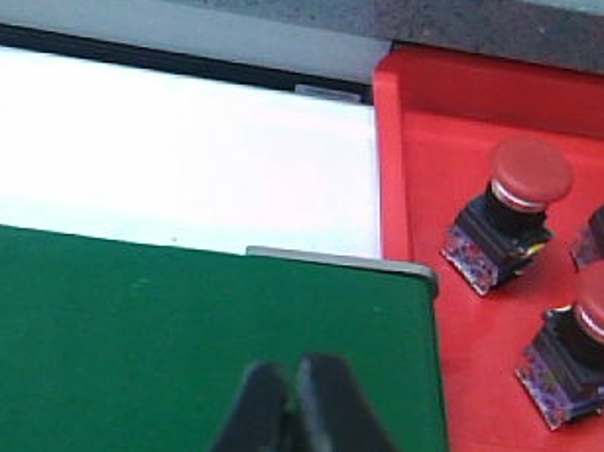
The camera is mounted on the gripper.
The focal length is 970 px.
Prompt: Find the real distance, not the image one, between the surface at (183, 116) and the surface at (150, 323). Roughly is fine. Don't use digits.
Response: Nineteen centimetres

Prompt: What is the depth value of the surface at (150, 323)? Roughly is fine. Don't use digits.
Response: Thirty-five centimetres

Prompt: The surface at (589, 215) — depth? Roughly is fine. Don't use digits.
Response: Fifty-three centimetres

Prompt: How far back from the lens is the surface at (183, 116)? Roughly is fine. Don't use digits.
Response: Fifty-two centimetres

